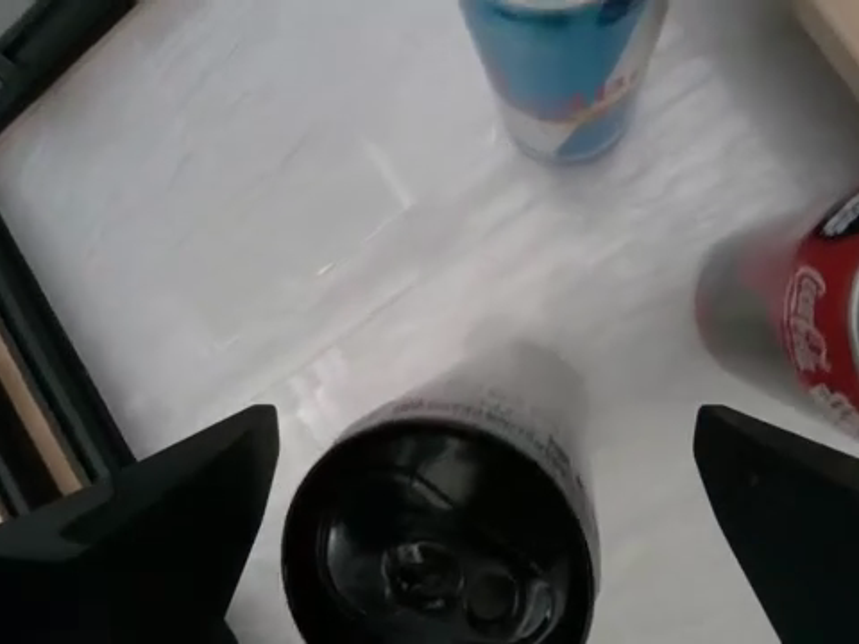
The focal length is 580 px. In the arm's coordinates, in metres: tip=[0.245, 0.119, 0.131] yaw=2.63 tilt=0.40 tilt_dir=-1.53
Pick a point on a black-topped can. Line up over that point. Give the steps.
Black-topped can: pixel (441, 530)
Spot straight below the gripper: (480, 429)
Error right in the picture ~ -0.005 m
Error up in the picture ~ -0.014 m
Picture right, in the arm's axes = (cos(yaw), sin(yaw)) = (cos(2.63), sin(2.63)) = (-0.872, 0.490)
Picture up, in the arm's axes = (-sin(yaw), cos(yaw)) = (-0.490, -0.872)
Move = error right * picture right + error up * picture up = -0.005 * (-0.872, 0.490) + (-0.014) * (-0.490, -0.872) = (0.011, 0.010) m
Target = tip + move = (0.245, 0.119) + (0.011, 0.010) = (0.256, 0.129) m
Distance to move = sqrt(0.011**2 + 0.010**2) = 0.015 m
Lined up before the move (within 0.02 m)? 0.015 < 0.02, so yes
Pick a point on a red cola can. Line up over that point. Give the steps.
Red cola can: pixel (845, 294)
Spot straight below the gripper: (480, 429)
Error right in the picture ~ 0.070 m
Error up in the picture ~ 0.025 m
Picture right, in the arm's axes = (cos(yaw), sin(yaw)) = (cos(2.63), sin(2.63)) = (-0.872, 0.490)
Picture up, in the arm's axes = (-sin(yaw), cos(yaw)) = (-0.490, -0.872)
Move = error right * picture right + error up * picture up = 0.070 * (-0.872, 0.490) + 0.025 * (-0.490, -0.872) = (-0.073, 0.013) m
Target = tip + move = (0.245, 0.119) + (-0.073, 0.013) = (0.172, 0.132) m
Distance to move = sqrt((-0.073)**2 + 0.013**2) = 0.074 m
Lined up before the move (within 0.02 m)? 0.074 >= 0.02, so no
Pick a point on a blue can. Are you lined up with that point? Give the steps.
Blue can: pixel (562, 47)
Spot straight below the gripper: (480, 429)
Error right in the picture ~ 0.016 m
Error up in the picture ~ 0.080 m
Picture right, in the arm's axes = (cos(yaw), sin(yaw)) = (cos(2.63), sin(2.63)) = (-0.872, 0.490)
Picture up, in the arm's axes = (-sin(yaw), cos(yaw)) = (-0.490, -0.872)
Move = error right * picture right + error up * picture up = 0.016 * (-0.872, 0.490) + 0.080 * (-0.490, -0.872) = (-0.053, -0.062) m
Target = tip + move = (0.245, 0.119) + (-0.053, -0.062) = (0.192, 0.057) m
Distance to move = sqrt((-0.053)**2 + (-0.062)**2) = 0.082 m
Lined up (within 0.02 m)? 0.082 >= 0.02, so no
